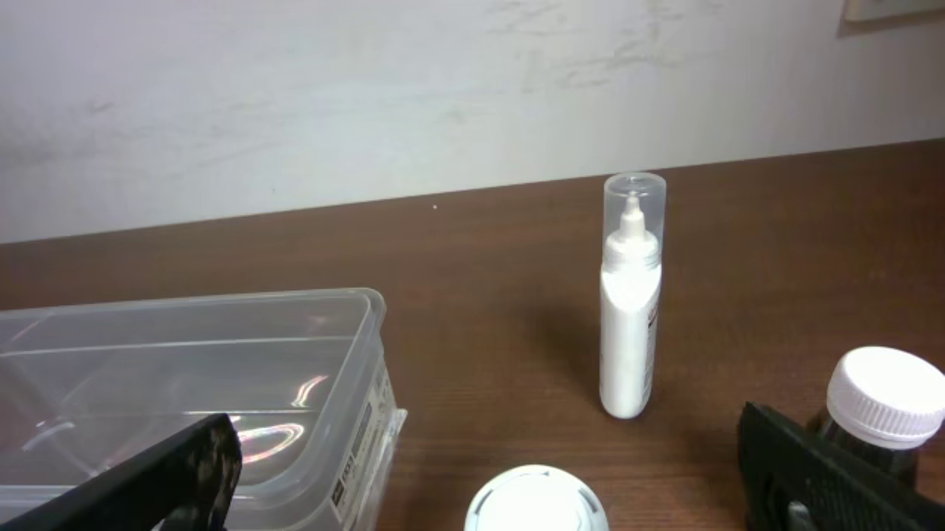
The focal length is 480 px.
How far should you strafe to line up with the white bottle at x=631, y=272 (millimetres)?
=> 83 millimetres right
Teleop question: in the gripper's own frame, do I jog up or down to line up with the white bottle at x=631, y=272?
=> down
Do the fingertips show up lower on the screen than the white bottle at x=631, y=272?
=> yep
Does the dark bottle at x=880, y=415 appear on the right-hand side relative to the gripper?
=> yep
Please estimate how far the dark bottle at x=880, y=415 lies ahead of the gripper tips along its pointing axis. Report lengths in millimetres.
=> 49 millimetres
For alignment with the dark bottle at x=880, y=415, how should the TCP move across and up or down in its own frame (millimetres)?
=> 133 millimetres right, 37 millimetres down
